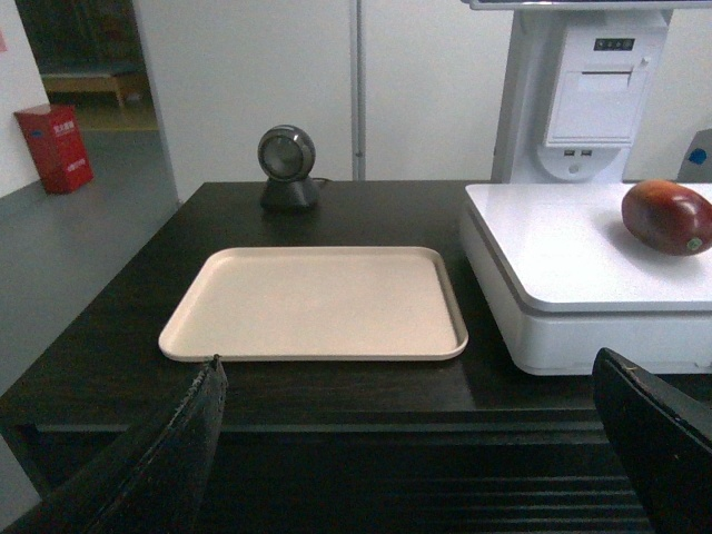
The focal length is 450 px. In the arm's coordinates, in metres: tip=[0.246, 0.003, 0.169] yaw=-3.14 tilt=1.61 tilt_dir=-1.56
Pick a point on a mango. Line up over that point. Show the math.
Mango: at (666, 216)
Where the gripper would land: below the picture
Gap right in the picture ≈ 0.253 m
Gap up in the picture ≈ 0.290 m
Picture right, in the arm's axes = (cos(yaw), sin(yaw)) = (cos(-3.14), sin(-3.14)) = (-1.000, -0.002)
Picture up, in the arm's axes = (-sin(yaw), cos(yaw)) = (0.002, -1.000)
Move = gap right * picture right + gap up * picture up = 0.253 * (-1.000, -0.002) + 0.290 * (0.002, -1.000) = (-0.252, -0.291) m
New position = tip + move = (0.246, 0.003) + (-0.252, -0.291) = (-0.006, -0.288) m
Length of the move = sqrt((-0.252)^2 + (-0.291)^2) = 0.385 m
Lined up before the move (within 0.02 m)? 0.385 >= 0.02, so no
